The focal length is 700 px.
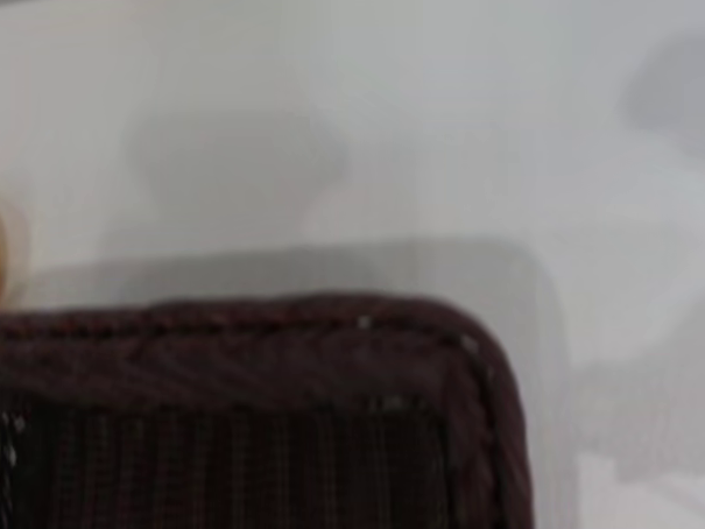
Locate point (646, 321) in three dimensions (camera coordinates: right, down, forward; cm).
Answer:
(11.6, 2.2, 28.1)

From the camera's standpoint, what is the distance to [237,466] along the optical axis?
0.295 m

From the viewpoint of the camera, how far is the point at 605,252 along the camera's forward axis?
28.9cm

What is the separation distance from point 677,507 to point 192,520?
0.190 metres

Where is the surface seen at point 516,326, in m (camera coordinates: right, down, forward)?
(0.068, 0.026, 0.293)

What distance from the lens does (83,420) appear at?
309mm

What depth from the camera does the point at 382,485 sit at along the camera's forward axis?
0.924 ft

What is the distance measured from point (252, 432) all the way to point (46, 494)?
3.73 inches

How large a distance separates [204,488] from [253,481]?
21mm

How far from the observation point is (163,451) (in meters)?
0.301

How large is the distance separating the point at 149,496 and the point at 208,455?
3.0cm

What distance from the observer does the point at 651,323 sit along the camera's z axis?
0.280 m

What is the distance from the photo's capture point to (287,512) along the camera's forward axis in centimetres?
28.6

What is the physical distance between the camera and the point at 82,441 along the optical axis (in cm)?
30.9

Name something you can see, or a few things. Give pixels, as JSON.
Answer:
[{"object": "white table", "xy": [442, 121]}]
